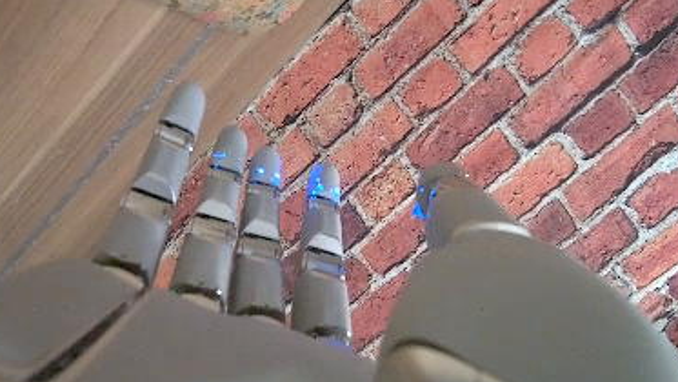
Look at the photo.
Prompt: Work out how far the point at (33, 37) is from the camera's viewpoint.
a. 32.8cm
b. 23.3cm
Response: b

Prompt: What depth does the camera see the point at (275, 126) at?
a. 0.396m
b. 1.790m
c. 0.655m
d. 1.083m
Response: c

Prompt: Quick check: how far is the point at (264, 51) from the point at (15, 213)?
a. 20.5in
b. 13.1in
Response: b

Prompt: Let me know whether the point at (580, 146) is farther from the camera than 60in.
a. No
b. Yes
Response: a

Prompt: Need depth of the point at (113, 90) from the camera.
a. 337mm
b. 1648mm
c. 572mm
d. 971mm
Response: a

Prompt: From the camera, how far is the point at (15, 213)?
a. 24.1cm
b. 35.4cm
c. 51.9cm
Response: b

